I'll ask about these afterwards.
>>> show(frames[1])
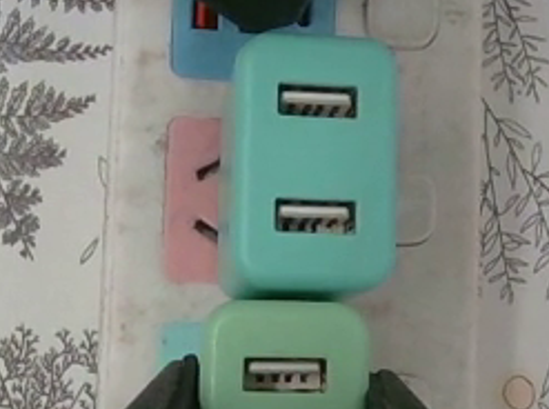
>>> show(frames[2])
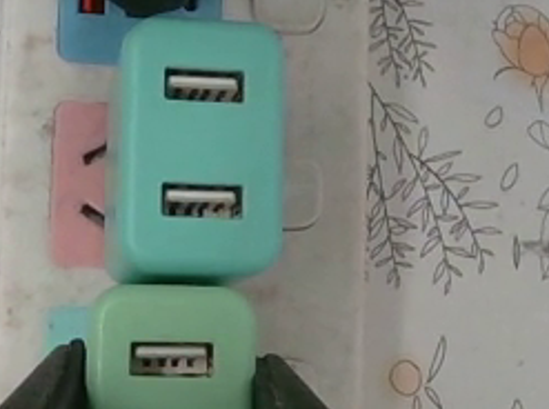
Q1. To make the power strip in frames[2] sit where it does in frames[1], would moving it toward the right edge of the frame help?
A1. Yes

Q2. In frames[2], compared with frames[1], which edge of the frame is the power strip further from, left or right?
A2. Right

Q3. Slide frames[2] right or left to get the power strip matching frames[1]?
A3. Right

